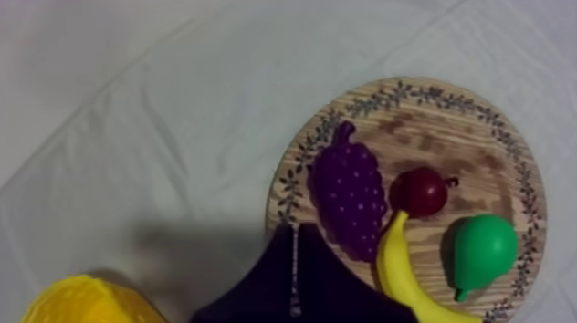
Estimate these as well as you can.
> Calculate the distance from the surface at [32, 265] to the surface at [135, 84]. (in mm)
300 mm
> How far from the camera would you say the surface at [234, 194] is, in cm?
39 cm
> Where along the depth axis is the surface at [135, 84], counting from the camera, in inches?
17 in
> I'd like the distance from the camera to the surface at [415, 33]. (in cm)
41 cm
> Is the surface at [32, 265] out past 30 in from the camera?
no
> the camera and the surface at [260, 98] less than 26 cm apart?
no
